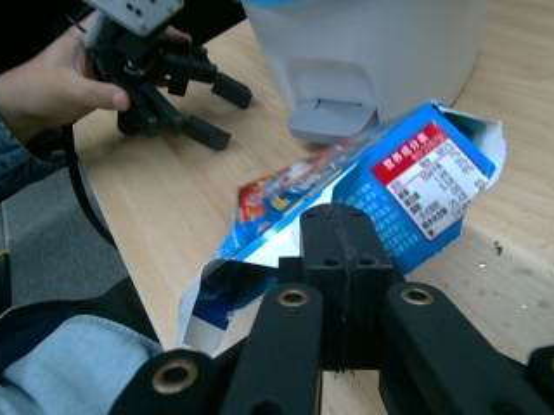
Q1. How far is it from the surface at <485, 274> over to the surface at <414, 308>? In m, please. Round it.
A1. 0.18

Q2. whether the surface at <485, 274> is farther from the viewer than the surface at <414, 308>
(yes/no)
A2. yes

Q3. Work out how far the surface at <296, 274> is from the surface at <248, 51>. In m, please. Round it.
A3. 0.44

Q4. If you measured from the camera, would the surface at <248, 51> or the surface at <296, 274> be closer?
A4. surface at <296, 274>

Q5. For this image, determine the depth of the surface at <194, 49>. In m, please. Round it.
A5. 0.38

